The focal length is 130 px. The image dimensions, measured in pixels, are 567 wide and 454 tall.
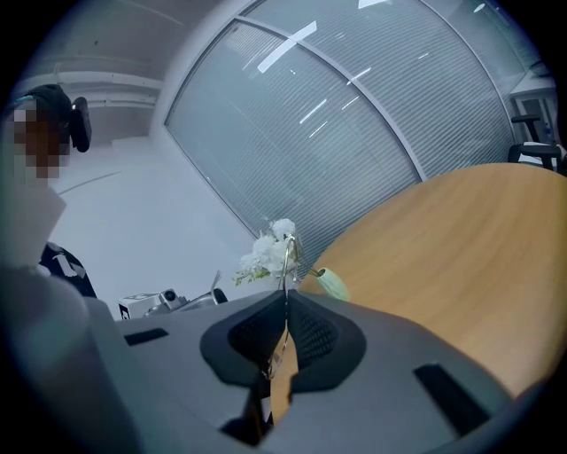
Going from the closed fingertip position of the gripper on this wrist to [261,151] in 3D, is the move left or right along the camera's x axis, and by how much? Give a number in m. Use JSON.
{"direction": "left", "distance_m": 0.132}

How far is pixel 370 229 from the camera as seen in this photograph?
51.4 centimetres

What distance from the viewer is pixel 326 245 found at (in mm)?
857

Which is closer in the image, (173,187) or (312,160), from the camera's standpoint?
(312,160)

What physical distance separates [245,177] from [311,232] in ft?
1.810

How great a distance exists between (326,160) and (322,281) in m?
0.602

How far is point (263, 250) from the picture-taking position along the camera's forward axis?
25.3 centimetres

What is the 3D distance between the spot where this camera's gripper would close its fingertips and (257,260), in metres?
0.154

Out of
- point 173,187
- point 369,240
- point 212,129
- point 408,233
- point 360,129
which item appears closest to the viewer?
point 408,233

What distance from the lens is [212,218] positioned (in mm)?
1006

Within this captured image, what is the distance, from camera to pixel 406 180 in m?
0.562

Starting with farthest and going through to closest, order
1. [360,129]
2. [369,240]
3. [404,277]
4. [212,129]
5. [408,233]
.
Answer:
[212,129], [360,129], [369,240], [408,233], [404,277]

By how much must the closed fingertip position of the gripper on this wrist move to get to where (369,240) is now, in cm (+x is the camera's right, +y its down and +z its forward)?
(33.2, 0.8, 35.9)

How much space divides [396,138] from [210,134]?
44.04 inches

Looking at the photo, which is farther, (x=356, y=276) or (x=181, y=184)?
(x=181, y=184)

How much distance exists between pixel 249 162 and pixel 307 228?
55.1cm

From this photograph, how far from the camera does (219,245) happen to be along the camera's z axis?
39.91 inches

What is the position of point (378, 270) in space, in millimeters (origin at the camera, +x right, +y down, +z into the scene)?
(268, 130, 330)

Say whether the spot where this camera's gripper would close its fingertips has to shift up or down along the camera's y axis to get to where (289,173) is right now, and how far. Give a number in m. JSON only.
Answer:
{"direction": "up", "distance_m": 0.347}

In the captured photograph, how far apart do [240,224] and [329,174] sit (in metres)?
0.690

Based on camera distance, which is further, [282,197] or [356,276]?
[282,197]

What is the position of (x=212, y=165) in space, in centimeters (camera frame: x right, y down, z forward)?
(-52.3, -42.4, 84.1)

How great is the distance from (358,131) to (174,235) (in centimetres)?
129.6

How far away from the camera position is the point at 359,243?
503 mm

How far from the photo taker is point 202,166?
34.00 inches

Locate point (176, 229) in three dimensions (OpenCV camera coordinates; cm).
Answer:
(-79.3, 3.2, 82.1)

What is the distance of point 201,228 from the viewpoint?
3.174 feet
